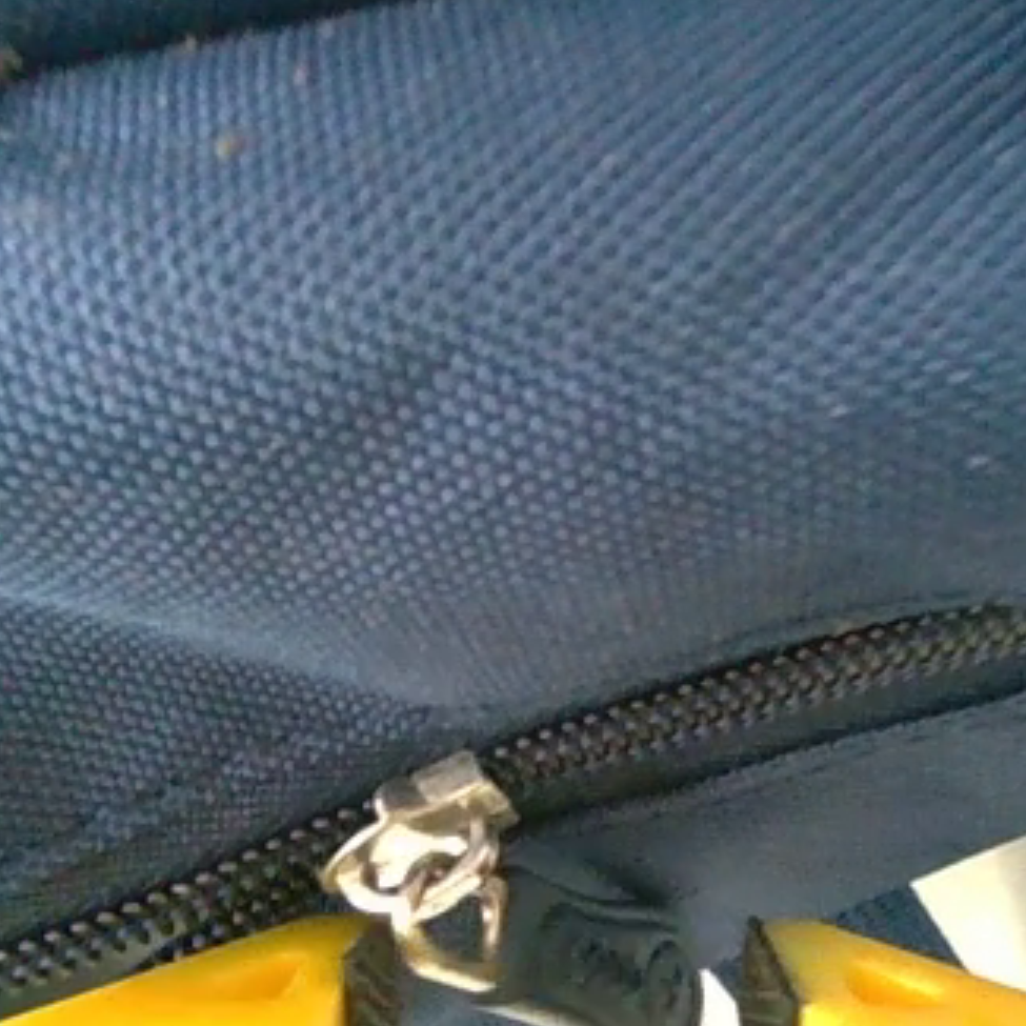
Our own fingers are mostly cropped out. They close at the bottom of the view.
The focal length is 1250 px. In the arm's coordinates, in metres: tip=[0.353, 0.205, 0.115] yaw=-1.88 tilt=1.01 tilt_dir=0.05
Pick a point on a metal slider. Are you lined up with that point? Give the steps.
Metal slider: pixel (418, 850)
Where the gripper would land if lowered straight down: (570, 977)
Error right in the image ≈ -0.002 m
Error up in the image ≈ 0.006 m
Image right, in the arm's axes = (cos(yaw), sin(yaw)) = (cos(-1.88), sin(-1.88)) = (-0.304, -0.953)
Image up, in the arm's axes = (-sin(yaw), cos(yaw)) = (0.953, -0.304)
Move = error right × image right + error up × image up = -0.002 × (-0.304, -0.953) + 0.006 × (0.953, -0.304) = (0.006, 0.000) m
Goal = tip + move = (0.353, 0.205) + (0.006, 0.000) = (0.359, 0.205) m
Distance to move = √(0.006² + 0.000²) = 0.006 m
Lined up (within 0.02 m)? 0.006 < 0.02, so yes
